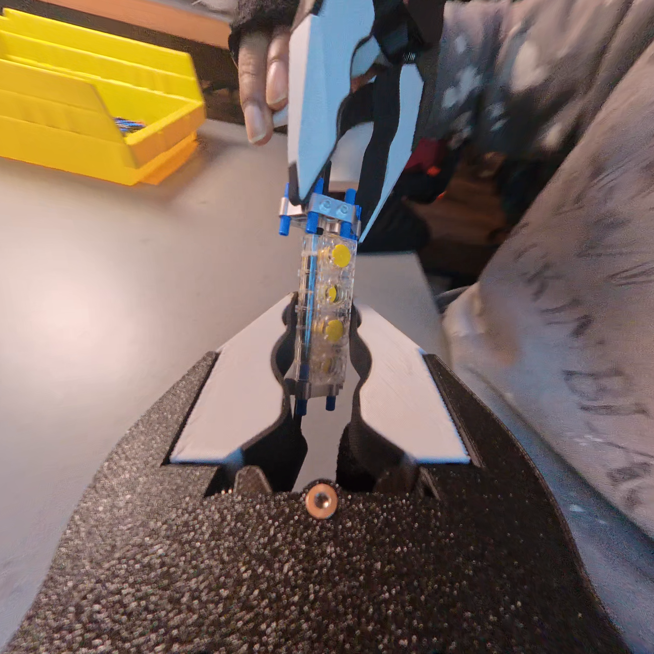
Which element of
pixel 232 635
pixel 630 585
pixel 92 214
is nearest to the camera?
pixel 232 635

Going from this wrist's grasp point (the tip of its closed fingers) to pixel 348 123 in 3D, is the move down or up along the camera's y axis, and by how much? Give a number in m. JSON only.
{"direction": "up", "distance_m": 0.112}

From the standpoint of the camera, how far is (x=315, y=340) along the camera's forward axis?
0.117 meters

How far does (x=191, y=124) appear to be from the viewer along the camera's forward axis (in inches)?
15.92

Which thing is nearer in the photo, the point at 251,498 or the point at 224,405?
the point at 251,498

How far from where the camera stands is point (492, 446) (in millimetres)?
66

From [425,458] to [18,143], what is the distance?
0.505 meters

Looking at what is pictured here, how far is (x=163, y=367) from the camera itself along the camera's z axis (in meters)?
0.201

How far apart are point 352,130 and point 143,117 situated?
0.469 metres

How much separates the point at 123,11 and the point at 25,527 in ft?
2.236

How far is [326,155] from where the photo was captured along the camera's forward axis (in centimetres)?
11.4

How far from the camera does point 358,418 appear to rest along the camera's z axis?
7.5 centimetres

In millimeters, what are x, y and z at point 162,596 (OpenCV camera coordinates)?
(-24, 40, 41)

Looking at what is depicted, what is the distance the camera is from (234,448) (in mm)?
65

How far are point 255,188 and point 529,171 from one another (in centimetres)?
159.4

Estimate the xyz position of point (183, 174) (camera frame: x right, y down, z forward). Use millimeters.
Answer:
(-201, -215, 386)

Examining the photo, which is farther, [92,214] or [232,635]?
[92,214]

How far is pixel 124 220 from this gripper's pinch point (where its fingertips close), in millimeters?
283

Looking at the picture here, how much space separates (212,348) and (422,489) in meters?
0.195

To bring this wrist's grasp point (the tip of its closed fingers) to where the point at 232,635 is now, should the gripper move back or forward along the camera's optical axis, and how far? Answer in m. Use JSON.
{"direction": "back", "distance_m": 0.115}

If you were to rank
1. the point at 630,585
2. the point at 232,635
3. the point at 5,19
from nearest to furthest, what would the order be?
the point at 232,635, the point at 630,585, the point at 5,19

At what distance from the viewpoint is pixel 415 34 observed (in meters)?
0.145

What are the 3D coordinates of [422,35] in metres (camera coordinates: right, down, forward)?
(0.051, -0.154, 0.145)

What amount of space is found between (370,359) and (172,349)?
178 mm

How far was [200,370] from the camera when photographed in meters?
0.087

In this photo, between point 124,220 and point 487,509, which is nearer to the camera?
point 487,509

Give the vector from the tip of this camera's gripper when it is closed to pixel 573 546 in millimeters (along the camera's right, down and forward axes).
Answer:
(45, 54, -103)
